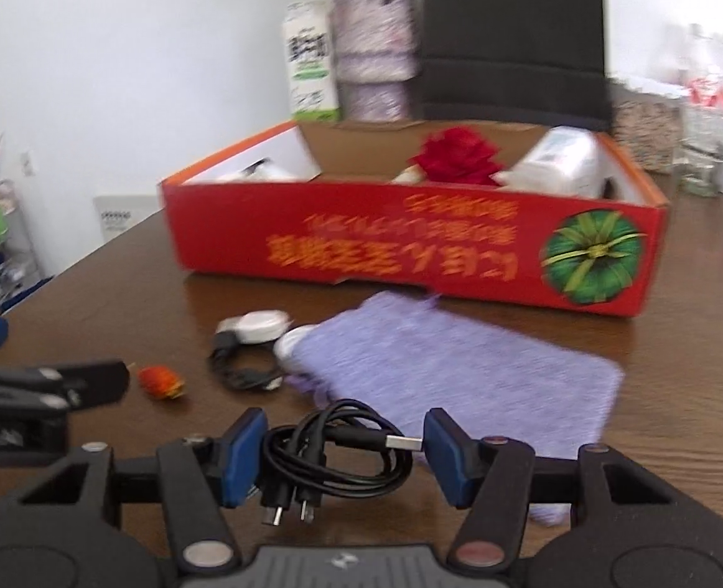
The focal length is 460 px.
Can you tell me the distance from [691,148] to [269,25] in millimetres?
729

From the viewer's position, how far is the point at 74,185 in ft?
3.929

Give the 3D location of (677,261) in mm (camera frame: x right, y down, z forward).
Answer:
(260, -28, 316)

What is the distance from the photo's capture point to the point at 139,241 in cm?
41.8

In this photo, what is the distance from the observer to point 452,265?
0.269 meters

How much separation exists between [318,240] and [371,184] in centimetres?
5.3

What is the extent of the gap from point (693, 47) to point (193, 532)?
2.509 ft

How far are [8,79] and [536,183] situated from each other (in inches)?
65.48

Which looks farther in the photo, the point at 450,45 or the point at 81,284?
the point at 450,45

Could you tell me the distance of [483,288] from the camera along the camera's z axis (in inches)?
10.66

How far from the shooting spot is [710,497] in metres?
0.143

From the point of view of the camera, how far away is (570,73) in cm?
51.2

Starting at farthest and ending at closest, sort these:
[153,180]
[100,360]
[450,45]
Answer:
1. [153,180]
2. [450,45]
3. [100,360]

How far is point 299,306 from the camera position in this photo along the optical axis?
290mm

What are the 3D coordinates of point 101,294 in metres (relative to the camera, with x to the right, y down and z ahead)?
(-0.208, 0.000, 0.330)

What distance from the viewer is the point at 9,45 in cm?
101.6

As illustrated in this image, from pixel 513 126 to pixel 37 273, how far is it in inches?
70.63

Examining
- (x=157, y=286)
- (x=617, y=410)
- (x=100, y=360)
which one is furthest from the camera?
(x=157, y=286)

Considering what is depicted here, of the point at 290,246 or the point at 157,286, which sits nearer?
the point at 290,246

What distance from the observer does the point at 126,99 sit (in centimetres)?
95.9

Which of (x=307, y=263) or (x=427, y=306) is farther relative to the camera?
(x=307, y=263)

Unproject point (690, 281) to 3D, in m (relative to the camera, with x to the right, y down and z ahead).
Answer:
(0.252, -0.012, 0.289)

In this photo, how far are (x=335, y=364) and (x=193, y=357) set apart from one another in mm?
92
